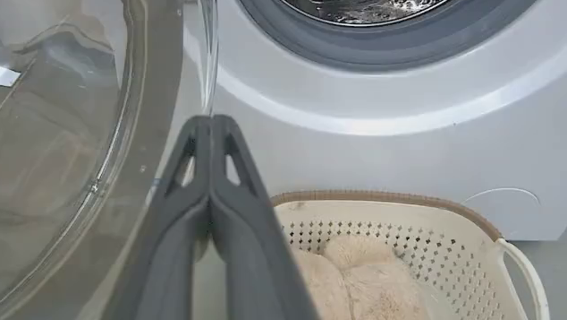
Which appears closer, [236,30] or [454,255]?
[236,30]

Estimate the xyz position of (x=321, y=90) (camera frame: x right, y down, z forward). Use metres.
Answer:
(0.043, -0.083, 0.527)

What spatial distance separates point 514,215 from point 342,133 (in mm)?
287

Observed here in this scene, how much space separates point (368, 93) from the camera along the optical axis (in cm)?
53.1

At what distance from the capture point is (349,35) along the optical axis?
19.56 inches

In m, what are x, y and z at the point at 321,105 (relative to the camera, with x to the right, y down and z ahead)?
(0.044, -0.067, 0.541)

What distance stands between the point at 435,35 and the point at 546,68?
0.413ft

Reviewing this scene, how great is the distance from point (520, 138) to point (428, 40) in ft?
0.568

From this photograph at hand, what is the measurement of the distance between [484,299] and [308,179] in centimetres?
24.6

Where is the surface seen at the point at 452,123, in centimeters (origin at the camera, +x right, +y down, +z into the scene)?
(19.4, -4.4, 54.0)

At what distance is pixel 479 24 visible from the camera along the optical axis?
1.541 ft

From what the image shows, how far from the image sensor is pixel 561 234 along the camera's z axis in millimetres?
696

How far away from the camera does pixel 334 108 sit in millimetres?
544

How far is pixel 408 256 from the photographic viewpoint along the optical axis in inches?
25.56

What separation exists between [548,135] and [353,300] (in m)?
0.298

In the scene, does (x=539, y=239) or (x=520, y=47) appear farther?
(x=539, y=239)

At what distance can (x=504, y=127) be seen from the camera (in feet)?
1.788

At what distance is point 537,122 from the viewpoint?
540 millimetres

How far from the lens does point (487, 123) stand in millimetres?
539

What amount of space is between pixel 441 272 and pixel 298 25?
1.264 ft
